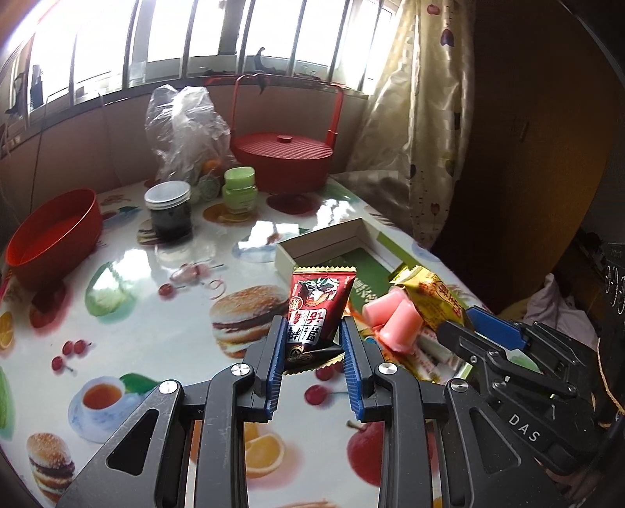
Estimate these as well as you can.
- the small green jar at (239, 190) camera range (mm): 350
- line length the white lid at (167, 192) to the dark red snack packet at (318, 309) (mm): 292
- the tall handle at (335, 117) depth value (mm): 468
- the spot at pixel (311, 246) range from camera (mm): 314
